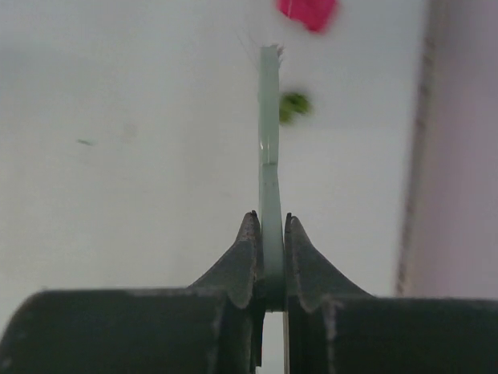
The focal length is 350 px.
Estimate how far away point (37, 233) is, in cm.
36.3
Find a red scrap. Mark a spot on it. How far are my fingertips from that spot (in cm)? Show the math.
Where the fingertips would meet: at (275, 220), depth ~ 14.9 cm
Red scrap: at (308, 6), depth ~ 37.2 cm
Ahead = object depth - fingertip depth = 37.2 - 14.9 = 22.3 cm
Right of the fingertips ~ 3.3 cm
Down from the fingertips ~ -20.6 cm
Distance = sqrt(ahead**2 + right**2 + down**2) = sqrt(22.3**2 + 3.3**2 + (-20.6)**2) = 30.5 cm
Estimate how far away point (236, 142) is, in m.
0.384
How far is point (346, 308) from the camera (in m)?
0.033
